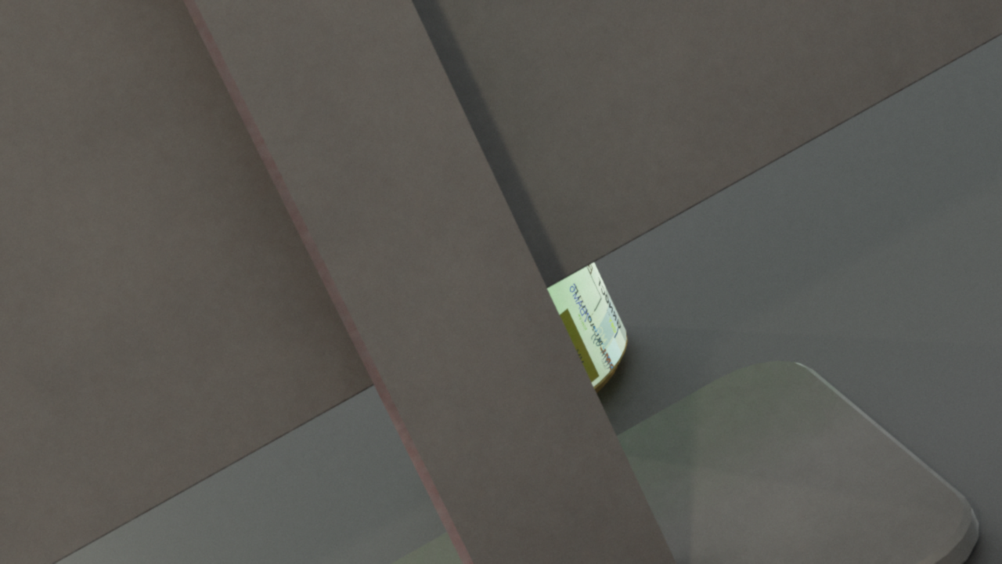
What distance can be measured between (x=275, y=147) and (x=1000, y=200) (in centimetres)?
33.8

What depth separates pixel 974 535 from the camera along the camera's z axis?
49.25 inches

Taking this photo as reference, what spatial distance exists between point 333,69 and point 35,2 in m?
0.085

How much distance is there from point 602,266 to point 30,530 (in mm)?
344

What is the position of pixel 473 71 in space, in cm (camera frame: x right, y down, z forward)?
(-0.8, -6.1, 123.3)

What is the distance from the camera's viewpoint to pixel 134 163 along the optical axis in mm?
1209

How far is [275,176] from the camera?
121.1 cm

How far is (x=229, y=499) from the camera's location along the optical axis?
148.2 cm

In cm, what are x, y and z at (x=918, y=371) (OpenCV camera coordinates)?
(13.4, 2.9, 135.9)

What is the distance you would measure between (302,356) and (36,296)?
83mm

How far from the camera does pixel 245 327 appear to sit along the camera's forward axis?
123.5 cm

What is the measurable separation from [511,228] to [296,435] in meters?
0.300

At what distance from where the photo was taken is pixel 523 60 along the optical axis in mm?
1237

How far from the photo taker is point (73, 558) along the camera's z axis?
4.896 feet

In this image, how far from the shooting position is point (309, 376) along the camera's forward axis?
4.088 feet

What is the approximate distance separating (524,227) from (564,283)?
167 mm

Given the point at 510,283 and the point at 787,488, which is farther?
the point at 787,488

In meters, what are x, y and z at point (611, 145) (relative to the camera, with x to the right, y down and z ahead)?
(0.033, -0.040, 1.255)

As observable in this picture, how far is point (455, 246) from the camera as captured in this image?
48.00 inches
